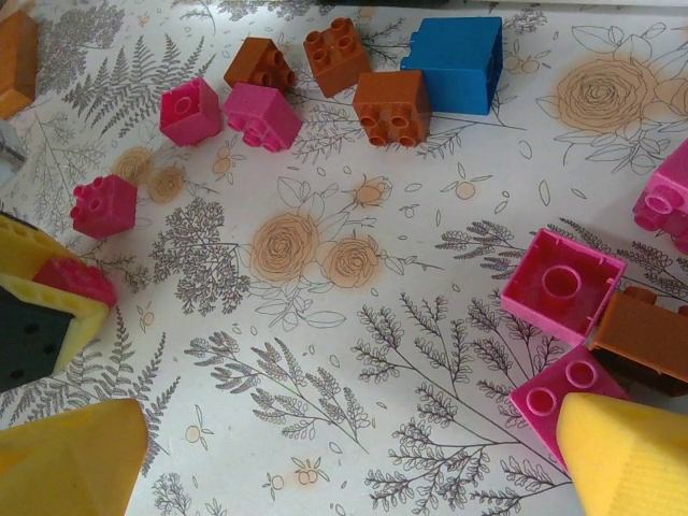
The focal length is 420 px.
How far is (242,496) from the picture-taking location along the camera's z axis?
186 mm

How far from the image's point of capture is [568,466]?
3.61 inches

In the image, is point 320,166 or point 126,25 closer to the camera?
point 320,166

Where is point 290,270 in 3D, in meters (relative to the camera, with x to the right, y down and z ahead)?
(-0.029, 0.007, 0.219)

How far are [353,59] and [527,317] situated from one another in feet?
0.545

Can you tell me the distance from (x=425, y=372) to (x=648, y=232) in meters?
0.107

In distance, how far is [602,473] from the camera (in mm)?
79

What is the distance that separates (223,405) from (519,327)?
143mm

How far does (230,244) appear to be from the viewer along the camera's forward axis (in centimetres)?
23.9

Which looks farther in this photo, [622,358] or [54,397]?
[54,397]

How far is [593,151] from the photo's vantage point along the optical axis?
0.614 ft

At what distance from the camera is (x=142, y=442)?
3.69 inches

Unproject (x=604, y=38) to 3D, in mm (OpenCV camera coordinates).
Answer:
(127, -108, 205)

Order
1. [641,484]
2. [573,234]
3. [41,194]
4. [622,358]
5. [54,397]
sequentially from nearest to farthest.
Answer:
[641,484] < [622,358] < [573,234] < [54,397] < [41,194]

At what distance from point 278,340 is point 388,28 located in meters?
0.198

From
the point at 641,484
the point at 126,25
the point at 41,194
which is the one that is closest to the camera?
the point at 641,484

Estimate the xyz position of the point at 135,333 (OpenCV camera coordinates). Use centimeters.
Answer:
(-12.2, 4.4, 24.0)

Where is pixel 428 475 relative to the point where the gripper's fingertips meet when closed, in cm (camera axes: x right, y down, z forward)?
(3.1, 5.0, 7.1)

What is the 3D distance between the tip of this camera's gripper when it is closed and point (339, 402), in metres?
0.098

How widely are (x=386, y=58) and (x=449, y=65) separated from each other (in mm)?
68

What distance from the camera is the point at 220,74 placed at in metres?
0.297

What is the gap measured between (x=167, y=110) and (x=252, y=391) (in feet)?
0.607

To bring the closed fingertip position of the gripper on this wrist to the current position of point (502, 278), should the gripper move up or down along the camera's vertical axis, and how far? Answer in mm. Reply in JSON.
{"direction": "up", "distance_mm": 26}

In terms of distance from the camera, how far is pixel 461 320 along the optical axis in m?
0.181

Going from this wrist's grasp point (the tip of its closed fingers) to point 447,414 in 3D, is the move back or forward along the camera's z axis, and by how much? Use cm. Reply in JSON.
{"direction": "forward", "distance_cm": 7.7}

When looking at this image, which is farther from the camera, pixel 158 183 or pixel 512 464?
pixel 158 183

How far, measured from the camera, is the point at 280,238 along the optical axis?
0.752 ft
